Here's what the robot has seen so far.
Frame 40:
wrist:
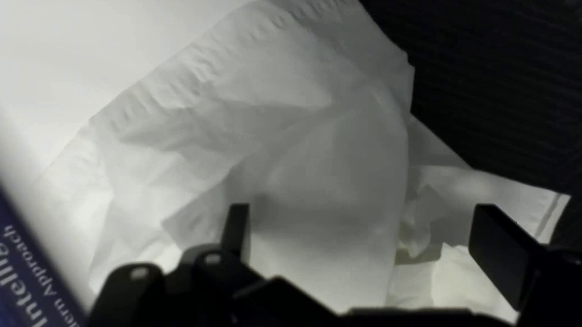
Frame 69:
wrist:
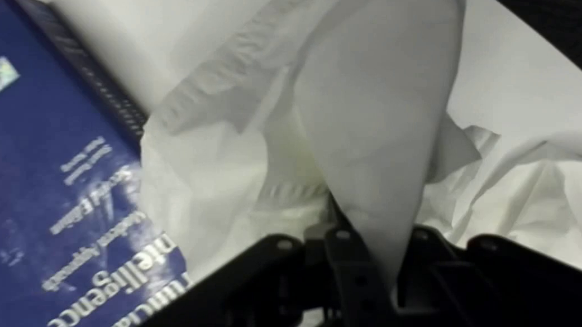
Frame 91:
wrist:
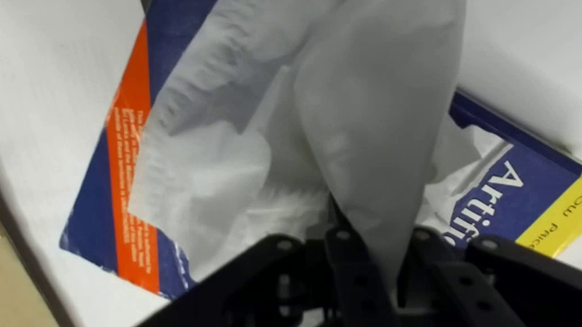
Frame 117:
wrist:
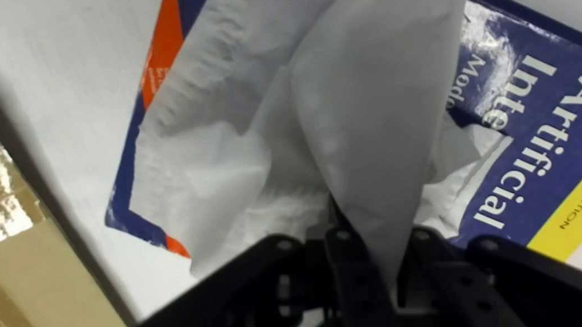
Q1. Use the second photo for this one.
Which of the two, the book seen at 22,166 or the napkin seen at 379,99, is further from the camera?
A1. the book

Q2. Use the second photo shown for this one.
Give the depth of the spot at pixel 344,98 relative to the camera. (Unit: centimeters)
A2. 15.0 cm

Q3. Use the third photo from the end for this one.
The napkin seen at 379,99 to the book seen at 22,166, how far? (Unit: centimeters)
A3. 19.7 cm

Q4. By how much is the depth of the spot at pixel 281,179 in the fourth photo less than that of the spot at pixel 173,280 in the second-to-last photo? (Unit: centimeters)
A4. 5.8 cm

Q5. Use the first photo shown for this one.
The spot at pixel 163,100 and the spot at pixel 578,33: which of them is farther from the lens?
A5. the spot at pixel 578,33

